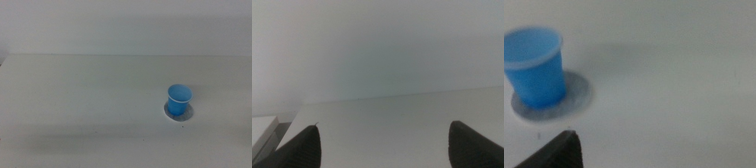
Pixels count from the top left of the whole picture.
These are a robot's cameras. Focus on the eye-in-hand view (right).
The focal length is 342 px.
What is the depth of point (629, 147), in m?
0.344
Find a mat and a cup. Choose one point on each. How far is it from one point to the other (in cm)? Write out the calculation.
Mat: at (578, 93), depth ≈ 40.1 cm
Cup: at (532, 69), depth ≈ 33.6 cm
Difference in the image plane ≈ 4.0 cm
Depth difference = 40.1 - 33.6 = 6.5 cm
Distance = √(difference in the image plane² + depth difference²) = √(4.0² + 6.5²) = 7.6 cm
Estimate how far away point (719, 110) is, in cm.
38.2
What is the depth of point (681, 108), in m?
0.386
